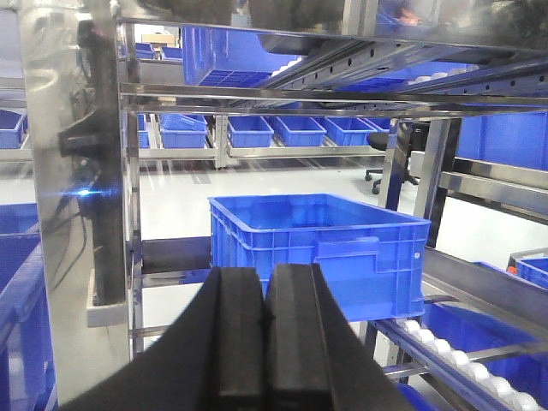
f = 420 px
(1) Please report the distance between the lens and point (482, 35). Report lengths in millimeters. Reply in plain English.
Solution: Point (482, 35) appears at a camera distance of 269 mm.
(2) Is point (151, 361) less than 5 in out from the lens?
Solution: yep
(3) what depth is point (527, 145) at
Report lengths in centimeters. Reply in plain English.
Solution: The camera is separated from point (527, 145) by 100.2 cm.
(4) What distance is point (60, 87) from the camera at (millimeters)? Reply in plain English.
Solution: Point (60, 87) has a depth from the camera of 189 mm.
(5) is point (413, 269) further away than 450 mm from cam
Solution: yep
